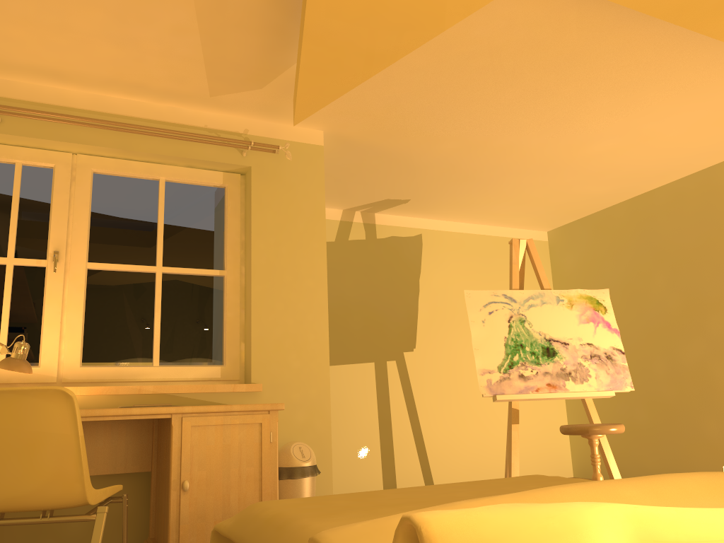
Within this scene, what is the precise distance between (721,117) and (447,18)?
96.9 inches

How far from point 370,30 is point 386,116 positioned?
4.17 ft

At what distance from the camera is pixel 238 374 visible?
11.5 ft

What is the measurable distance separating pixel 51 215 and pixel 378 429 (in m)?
3.03

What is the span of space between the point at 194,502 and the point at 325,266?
1619 mm

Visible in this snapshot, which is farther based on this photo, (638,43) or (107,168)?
(107,168)

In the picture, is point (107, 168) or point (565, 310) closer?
point (107, 168)

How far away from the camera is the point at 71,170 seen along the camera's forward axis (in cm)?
337

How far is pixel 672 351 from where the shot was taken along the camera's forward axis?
5.01 meters

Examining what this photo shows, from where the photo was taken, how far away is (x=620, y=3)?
2396mm

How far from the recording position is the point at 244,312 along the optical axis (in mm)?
3618

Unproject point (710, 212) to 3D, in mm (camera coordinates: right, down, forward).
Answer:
(2654, -449, 4770)

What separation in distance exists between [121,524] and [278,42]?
2.42 metres

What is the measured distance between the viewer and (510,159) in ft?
14.8

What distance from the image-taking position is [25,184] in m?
3.29

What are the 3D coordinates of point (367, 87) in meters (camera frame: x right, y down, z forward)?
(0.03, -1.01, 3.43)

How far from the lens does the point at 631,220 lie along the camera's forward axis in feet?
17.9

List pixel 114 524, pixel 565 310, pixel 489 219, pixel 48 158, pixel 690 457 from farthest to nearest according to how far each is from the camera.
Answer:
pixel 489 219 → pixel 690 457 → pixel 565 310 → pixel 48 158 → pixel 114 524

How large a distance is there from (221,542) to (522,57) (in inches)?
104

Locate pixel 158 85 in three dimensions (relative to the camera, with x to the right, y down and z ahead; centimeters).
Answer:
(-108, -99, 333)

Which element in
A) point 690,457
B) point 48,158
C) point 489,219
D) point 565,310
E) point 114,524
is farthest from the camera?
point 489,219

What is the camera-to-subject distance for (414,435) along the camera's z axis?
530 centimetres

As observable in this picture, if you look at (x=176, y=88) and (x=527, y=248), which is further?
(x=527, y=248)
